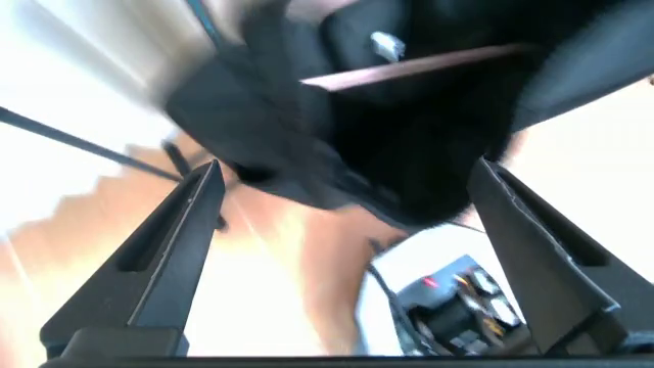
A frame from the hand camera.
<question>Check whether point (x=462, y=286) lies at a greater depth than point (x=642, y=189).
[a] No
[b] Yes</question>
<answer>a</answer>
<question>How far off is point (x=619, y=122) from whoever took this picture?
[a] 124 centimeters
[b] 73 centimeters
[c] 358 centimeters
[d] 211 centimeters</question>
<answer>a</answer>
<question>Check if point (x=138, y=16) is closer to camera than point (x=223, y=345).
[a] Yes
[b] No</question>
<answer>a</answer>
